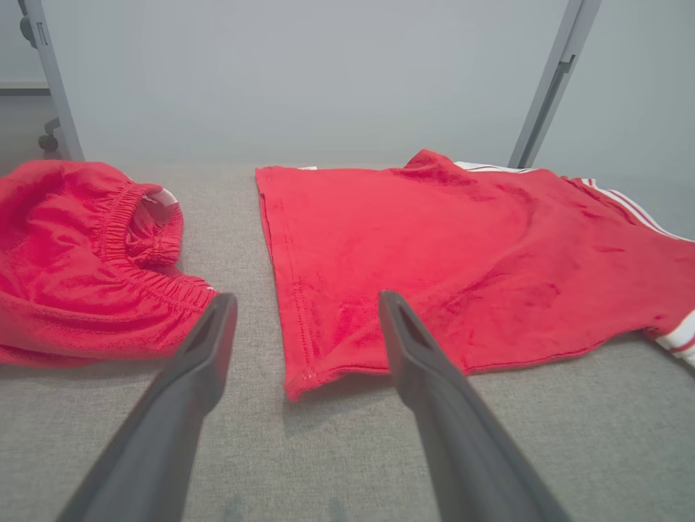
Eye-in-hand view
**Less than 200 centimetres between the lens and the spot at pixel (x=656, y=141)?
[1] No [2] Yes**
[2] Yes

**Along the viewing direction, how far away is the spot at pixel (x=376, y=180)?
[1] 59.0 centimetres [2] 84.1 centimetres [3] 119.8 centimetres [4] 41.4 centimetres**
[4] 41.4 centimetres

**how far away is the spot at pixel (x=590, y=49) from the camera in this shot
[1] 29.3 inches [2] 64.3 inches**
[1] 29.3 inches

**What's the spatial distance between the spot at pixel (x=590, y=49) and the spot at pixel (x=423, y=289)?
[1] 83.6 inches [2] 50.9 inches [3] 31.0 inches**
[3] 31.0 inches

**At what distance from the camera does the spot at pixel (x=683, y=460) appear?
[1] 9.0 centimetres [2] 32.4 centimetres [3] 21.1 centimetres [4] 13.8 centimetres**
[3] 21.1 centimetres

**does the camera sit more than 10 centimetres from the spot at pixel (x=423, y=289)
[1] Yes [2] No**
[1] Yes

